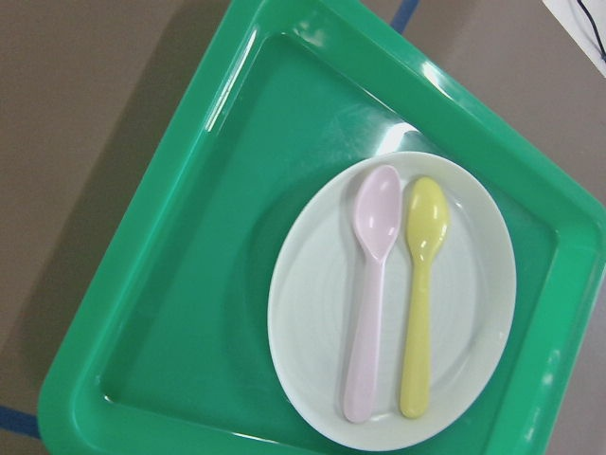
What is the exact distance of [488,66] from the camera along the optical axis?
0.311 metres

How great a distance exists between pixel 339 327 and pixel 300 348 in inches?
1.07

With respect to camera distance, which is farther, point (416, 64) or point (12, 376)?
point (416, 64)

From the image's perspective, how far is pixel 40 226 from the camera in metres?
0.202

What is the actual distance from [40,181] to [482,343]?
0.288 m

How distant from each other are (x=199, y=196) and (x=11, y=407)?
5.09 inches

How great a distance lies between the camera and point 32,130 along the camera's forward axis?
19.9 cm

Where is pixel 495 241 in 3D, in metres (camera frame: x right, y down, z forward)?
(0.133, 0.008, 0.304)

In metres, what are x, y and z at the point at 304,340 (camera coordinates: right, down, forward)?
(0.001, 0.065, 0.255)

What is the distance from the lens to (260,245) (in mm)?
243

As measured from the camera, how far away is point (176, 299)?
0.740 feet

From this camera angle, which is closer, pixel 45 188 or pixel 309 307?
pixel 45 188

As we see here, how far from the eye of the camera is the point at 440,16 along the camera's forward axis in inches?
11.43

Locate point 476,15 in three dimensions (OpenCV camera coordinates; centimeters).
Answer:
(12.0, -14.8, 30.3)

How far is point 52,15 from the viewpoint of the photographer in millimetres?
199

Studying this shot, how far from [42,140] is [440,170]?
0.726 ft

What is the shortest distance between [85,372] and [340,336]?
14.0 cm

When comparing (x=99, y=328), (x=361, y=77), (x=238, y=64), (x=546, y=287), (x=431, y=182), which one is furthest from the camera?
(x=546, y=287)

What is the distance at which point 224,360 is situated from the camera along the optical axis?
239 mm

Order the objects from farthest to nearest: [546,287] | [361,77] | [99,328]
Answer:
1. [546,287]
2. [361,77]
3. [99,328]

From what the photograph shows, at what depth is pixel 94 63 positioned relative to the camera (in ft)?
0.681

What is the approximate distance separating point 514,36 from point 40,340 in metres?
0.357
